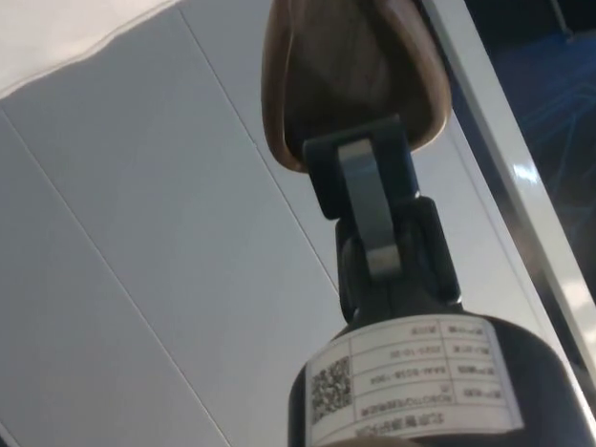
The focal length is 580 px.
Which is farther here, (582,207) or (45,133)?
(582,207)

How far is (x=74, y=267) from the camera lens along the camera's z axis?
1187mm

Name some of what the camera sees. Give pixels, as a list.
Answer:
- cup [352,66]

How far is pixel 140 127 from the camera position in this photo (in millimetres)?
1122

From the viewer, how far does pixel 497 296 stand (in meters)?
1.46

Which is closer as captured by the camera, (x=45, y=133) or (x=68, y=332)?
(x=45, y=133)

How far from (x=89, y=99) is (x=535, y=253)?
61.59 inches

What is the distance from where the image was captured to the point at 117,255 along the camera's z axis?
1194 mm

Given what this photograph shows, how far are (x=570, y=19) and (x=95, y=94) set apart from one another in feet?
5.71

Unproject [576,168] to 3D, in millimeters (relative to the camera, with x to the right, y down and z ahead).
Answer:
(1075, -212, 2260)

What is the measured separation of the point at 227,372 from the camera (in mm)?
1335

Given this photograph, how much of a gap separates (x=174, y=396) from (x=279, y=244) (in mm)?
435

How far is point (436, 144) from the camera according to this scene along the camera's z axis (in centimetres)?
128.3

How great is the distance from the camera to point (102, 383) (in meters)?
1.28

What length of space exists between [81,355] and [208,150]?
52.2cm

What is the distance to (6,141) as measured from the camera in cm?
108.4

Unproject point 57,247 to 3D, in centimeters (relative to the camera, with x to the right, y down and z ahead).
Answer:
(-47.8, 4.9, 116.6)

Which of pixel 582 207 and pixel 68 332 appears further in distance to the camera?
pixel 582 207
